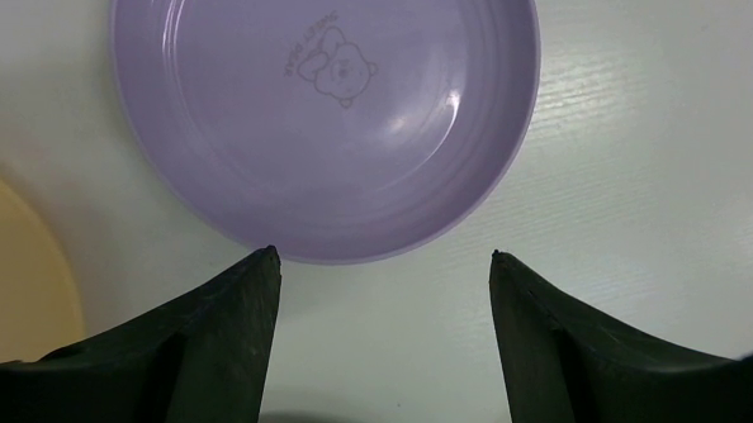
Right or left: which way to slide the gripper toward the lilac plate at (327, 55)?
Left.

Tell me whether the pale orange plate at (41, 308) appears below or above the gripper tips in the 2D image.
Below.

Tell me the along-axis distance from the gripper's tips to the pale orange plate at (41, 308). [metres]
0.032 m.

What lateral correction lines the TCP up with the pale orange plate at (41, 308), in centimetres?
17.1 cm to the left.

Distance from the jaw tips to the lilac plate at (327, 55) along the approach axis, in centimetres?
13.6 cm.

